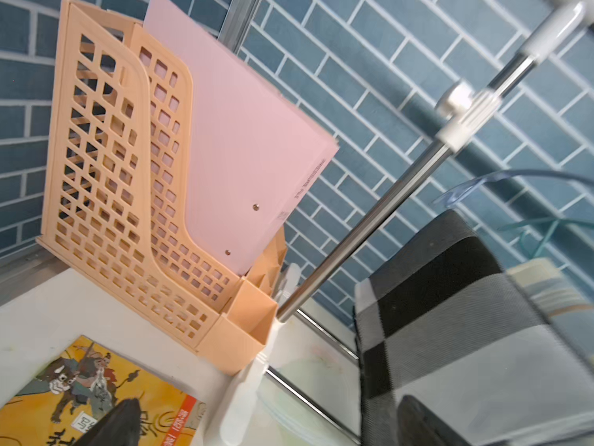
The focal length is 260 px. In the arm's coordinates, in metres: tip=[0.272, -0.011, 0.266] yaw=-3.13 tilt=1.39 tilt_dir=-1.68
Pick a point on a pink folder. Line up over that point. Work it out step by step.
Pink folder: pixel (263, 151)
Spot straight below the gripper: below the image
Offset right in the image ≈ 0.003 m
Offset up in the image ≈ 0.257 m
Image right, in the arm's axes = (cos(yaw), sin(yaw)) = (cos(-3.13), sin(-3.13)) = (-1.000, -0.012)
Image up, in the arm's axes = (-sin(yaw), cos(yaw)) = (0.012, -1.000)
Move = offset right × image right + offset up × image up = 0.003 × (-1.000, -0.012) + 0.257 × (0.012, -1.000) = (0.000, -0.257) m
Goal = tip + move = (0.272, -0.011) + (0.000, -0.257) = (0.272, -0.268) m
Distance to move = √(0.000² + (-0.257)²) = 0.257 m
Lined up already (within 0.02 m)? 0.257 ≥ 0.02, so no
